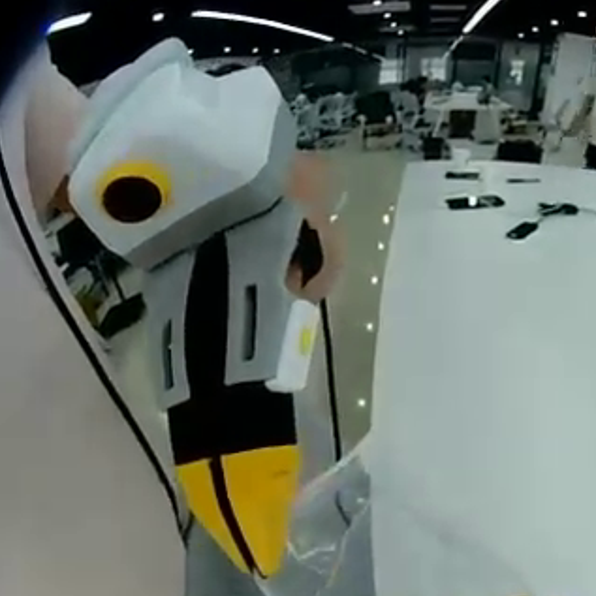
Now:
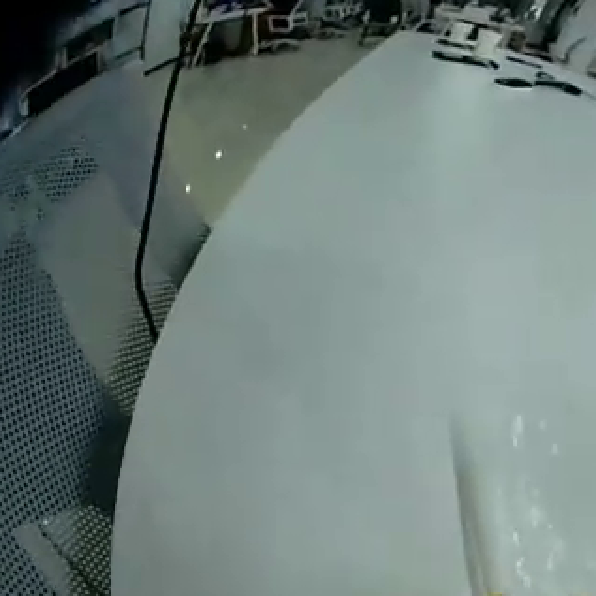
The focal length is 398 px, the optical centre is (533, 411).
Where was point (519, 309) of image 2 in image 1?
[563, 483]
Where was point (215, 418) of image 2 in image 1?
[425, 572]
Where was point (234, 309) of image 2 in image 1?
[412, 513]
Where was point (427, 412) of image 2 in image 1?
[527, 552]
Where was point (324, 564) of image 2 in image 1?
out of view
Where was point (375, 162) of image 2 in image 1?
[451, 382]
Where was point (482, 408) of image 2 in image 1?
[552, 545]
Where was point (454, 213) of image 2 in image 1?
[513, 419]
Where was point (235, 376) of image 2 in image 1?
[429, 550]
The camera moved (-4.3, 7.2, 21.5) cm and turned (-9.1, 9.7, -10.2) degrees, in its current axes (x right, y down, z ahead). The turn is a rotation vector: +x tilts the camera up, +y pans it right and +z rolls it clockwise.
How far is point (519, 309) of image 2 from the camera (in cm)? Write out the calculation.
In image 1: (563, 483)
Lens distortion: small
With the camera's turn undone = (563, 483) rotated by (9.1, -9.7, 10.2) degrees = (488, 417)
Shift in y = 417 - 309 = 108 px
Pixels from centre = 417 - 411 = 6 px
Depth = (focal length * move down - pixels from centre * move ahead) / shift = (398 * 7.2 - 6 * 21.5) / 108 = (2865.6 - 129) / 108 = 2736.6 / 108 = 25.3 cm
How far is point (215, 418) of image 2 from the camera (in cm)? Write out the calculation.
In image 1: (425, 572)
Lens distortion: too large to triangulate
Depth by eye ≈ 13.8 cm
